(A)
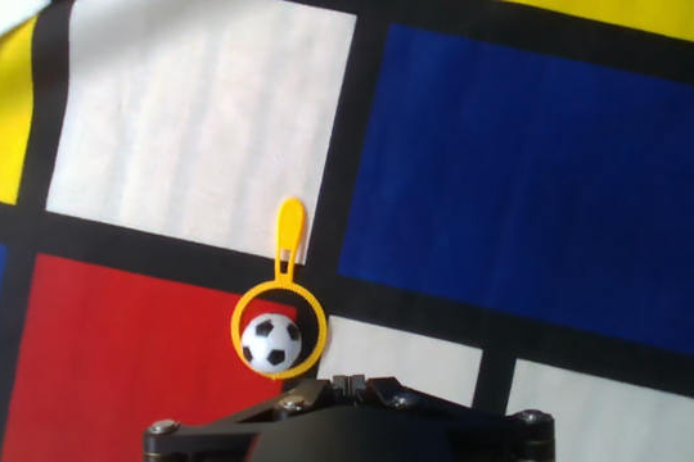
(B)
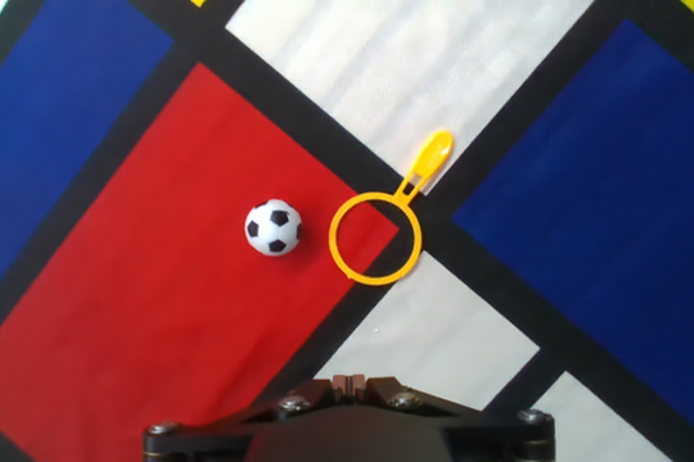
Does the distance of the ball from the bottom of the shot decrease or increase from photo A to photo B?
Increase
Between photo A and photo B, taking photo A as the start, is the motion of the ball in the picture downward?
No
